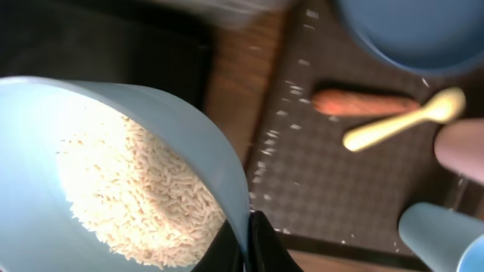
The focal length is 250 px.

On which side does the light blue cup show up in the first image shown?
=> left
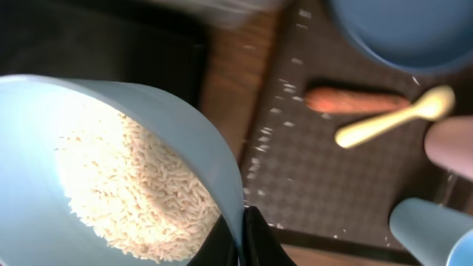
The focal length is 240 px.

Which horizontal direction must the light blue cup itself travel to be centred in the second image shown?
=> right
